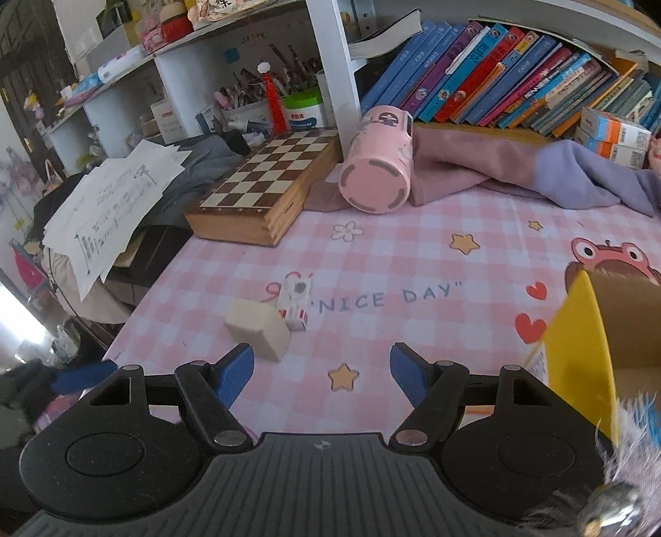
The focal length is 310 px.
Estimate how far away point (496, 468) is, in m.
0.042
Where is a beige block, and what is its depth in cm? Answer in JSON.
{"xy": [253, 323], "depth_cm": 24.3}
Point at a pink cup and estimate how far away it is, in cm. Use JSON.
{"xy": [375, 178], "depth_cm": 34.2}
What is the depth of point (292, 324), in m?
0.288
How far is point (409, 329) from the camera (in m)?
0.268
